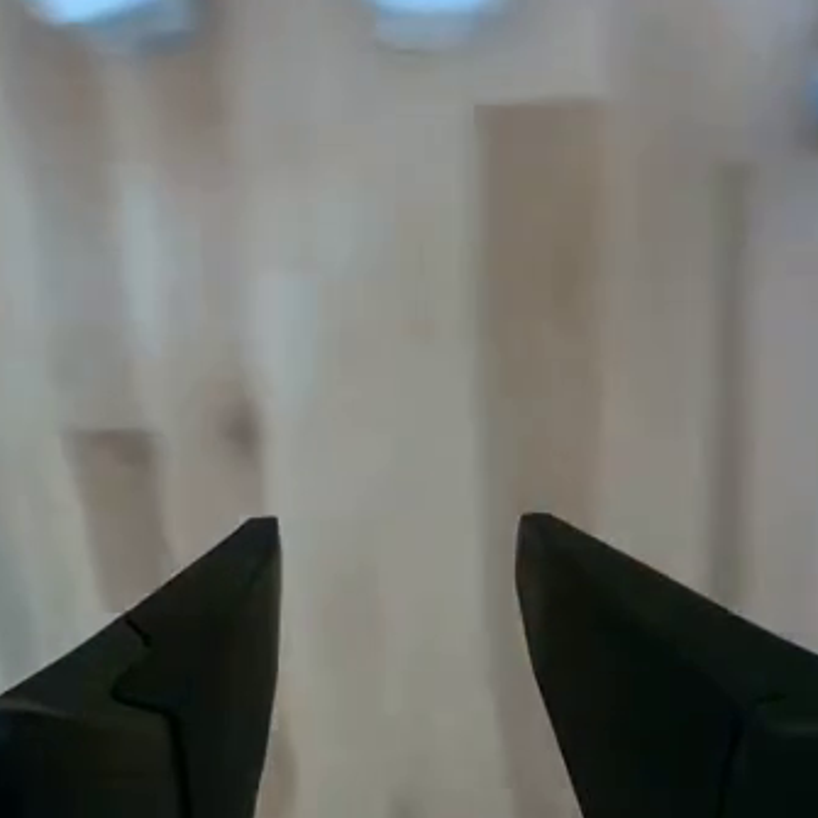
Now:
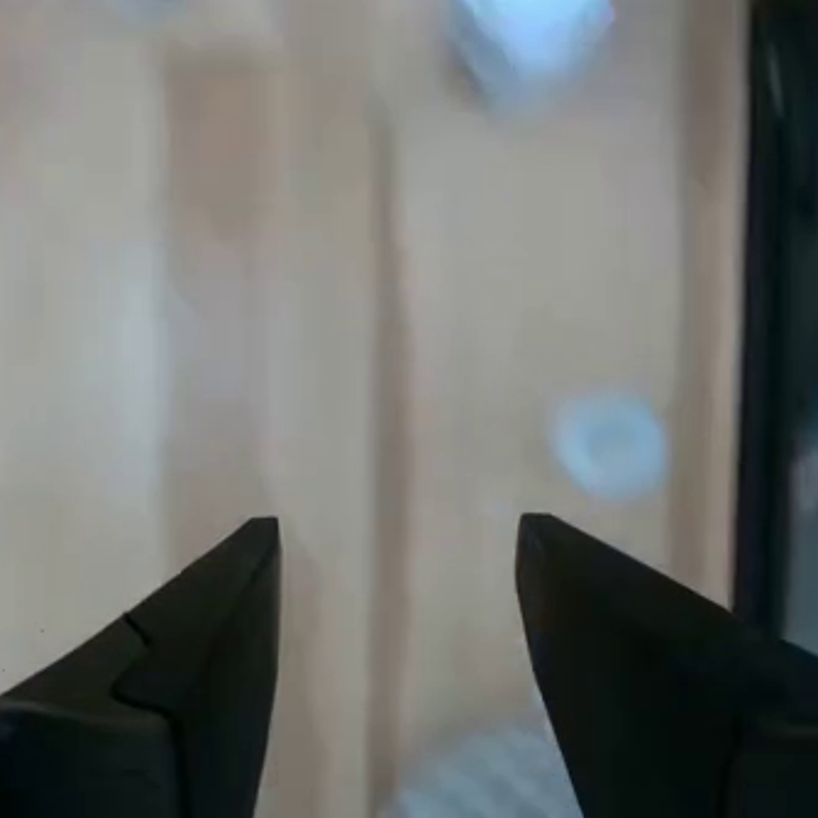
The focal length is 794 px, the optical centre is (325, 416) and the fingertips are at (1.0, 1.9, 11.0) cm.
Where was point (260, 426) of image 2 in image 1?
[589, 522]
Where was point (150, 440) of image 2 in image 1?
[469, 541]
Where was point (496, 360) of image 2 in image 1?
out of view
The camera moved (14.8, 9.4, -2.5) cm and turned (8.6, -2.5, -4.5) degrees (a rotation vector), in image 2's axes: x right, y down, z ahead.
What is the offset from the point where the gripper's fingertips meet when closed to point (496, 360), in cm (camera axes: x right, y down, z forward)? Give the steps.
Match in image 1: out of view, so can't triangulate
Depth by eye ~ 31.6 cm
Right of the camera = (x - centre x) * depth / focal length = (496 - 325) * 31.6 / 794 = 6.8 cm
Down from the camera = (y - centre y) * depth / focal length = (360 - 416) * 31.6 / 794 = -2.2 cm
From the fingertips = (right, down, depth) - fingertips = (6.8, -2.2, 31.6) - (1.0, 1.9, 11.0) = (5.8, -4.1, 20.6) cm
Would closing now pinch that exact spot? no
